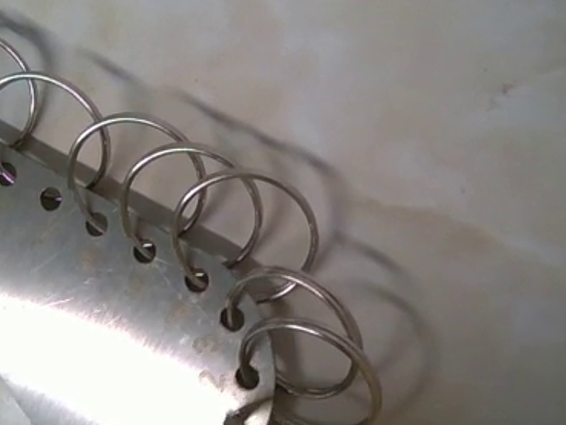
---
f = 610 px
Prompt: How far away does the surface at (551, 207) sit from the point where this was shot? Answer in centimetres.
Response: Approx. 9.1 centimetres

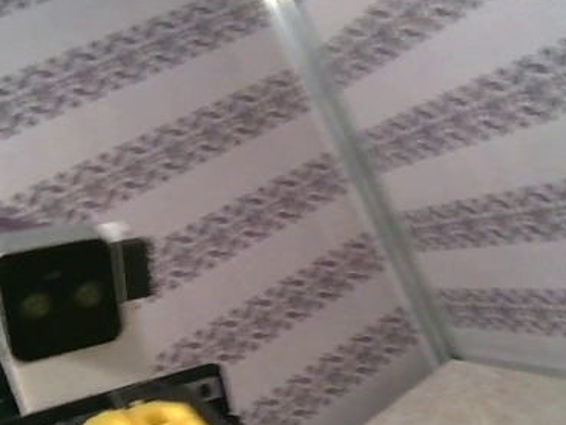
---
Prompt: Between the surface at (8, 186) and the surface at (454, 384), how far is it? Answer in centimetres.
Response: Approx. 65.4 centimetres

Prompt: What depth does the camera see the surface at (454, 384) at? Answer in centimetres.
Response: Approx. 83.9 centimetres

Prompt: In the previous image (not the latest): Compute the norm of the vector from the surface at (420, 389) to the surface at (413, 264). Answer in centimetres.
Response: Approx. 1.9 centimetres

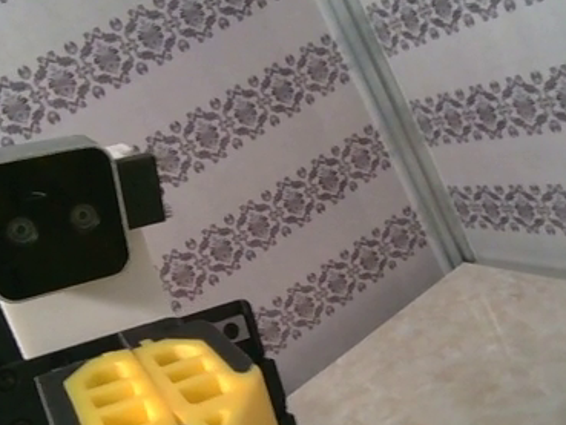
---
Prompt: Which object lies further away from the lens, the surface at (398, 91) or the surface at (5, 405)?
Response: The surface at (398, 91)

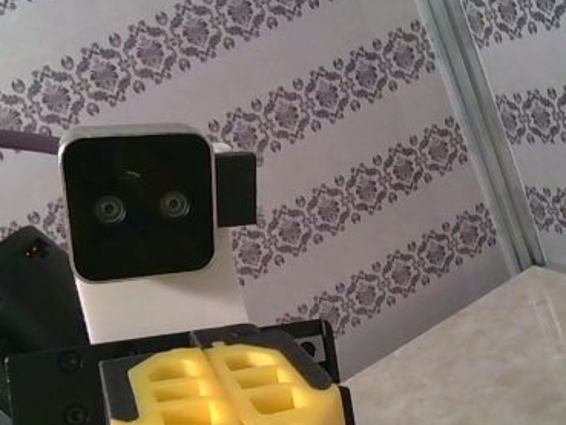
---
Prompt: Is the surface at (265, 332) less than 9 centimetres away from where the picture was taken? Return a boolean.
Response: False

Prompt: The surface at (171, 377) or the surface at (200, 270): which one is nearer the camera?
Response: The surface at (171, 377)

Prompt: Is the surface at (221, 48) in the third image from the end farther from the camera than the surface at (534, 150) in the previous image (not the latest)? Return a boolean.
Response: True

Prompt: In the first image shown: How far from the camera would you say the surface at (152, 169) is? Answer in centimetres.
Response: Approx. 10.5 centimetres

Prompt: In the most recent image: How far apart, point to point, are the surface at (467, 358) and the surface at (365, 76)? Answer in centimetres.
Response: Approx. 37.9 centimetres

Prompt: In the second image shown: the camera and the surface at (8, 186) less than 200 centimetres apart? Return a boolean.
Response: True

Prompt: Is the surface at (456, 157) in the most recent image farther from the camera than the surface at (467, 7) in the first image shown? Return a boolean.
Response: True

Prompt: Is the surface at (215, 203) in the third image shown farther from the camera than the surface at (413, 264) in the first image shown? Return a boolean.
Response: True

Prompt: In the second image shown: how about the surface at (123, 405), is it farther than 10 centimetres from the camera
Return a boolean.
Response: True

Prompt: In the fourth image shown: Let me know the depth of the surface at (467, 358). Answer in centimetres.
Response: Approx. 71.2 centimetres

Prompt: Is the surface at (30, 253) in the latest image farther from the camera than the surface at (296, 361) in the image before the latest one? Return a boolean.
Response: False

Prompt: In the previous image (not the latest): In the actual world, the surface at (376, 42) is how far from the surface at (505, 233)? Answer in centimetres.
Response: Approx. 30.9 centimetres

